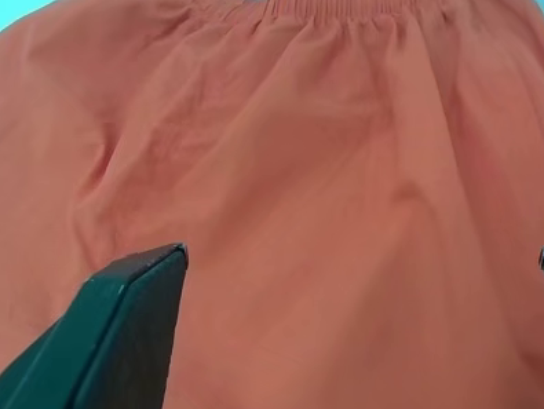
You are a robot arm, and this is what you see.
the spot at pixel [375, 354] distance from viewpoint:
7 in.
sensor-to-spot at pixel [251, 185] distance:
10 in.
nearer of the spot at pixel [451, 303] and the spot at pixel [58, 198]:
The spot at pixel [451, 303].
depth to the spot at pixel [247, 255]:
9 in.
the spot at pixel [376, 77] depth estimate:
10 in.
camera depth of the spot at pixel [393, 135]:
9 in.
